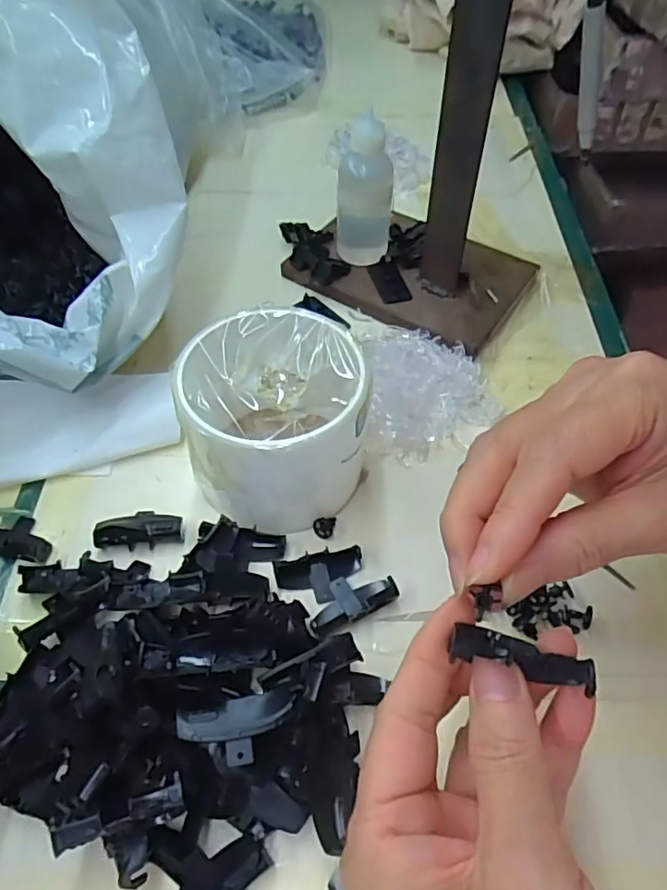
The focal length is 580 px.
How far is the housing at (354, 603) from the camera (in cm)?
26.4
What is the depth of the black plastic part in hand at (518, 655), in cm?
17.3
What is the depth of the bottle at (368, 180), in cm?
37.1
